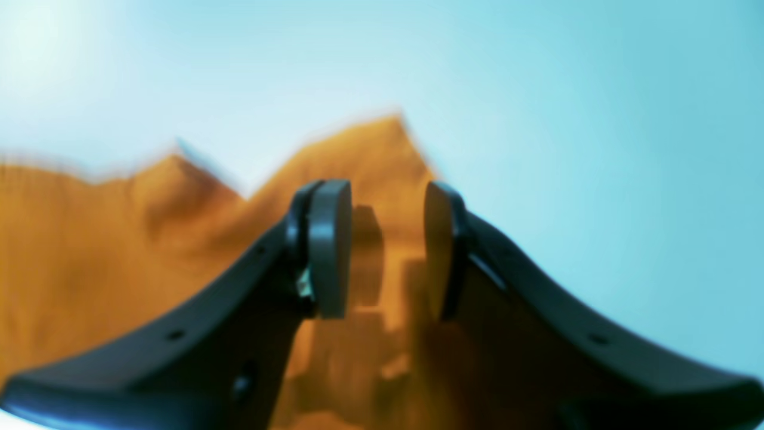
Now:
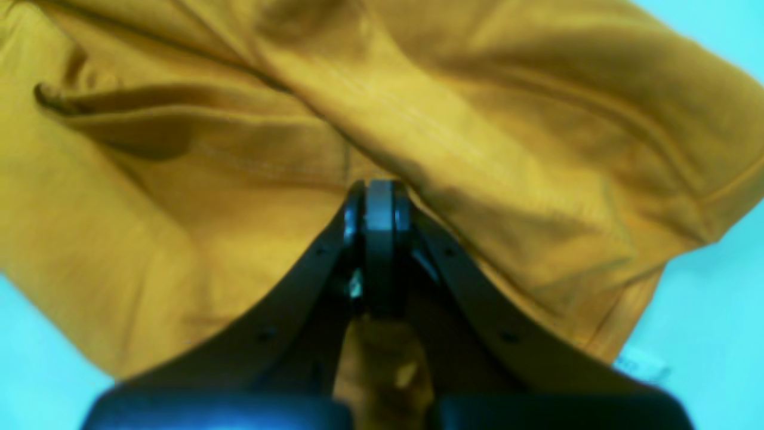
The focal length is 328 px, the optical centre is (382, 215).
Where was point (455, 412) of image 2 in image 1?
on the gripper
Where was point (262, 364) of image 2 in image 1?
on the gripper
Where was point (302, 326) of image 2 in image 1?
on the gripper
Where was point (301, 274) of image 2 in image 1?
on the gripper
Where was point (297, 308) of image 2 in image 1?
on the gripper
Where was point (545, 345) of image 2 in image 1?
on the gripper
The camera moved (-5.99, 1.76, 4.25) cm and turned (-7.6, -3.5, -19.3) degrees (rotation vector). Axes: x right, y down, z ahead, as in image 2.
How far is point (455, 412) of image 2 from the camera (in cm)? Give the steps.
Match in image 1: it moves with the camera, so can't triangulate
Depth by eye ≈ 3.8 cm
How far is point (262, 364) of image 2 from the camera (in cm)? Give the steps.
Match in image 1: it moves with the camera, so can't triangulate
Depth by eye ≈ 5.1 cm
